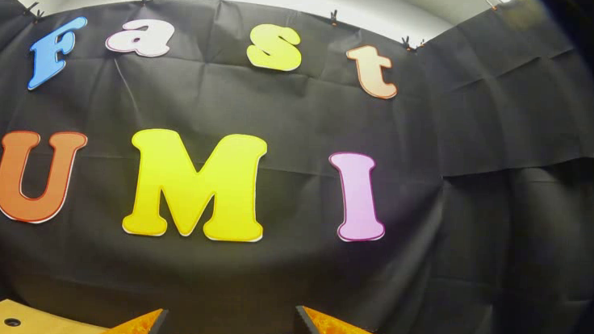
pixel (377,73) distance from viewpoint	0.989 meters
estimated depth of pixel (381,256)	0.775 meters
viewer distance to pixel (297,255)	0.655 meters
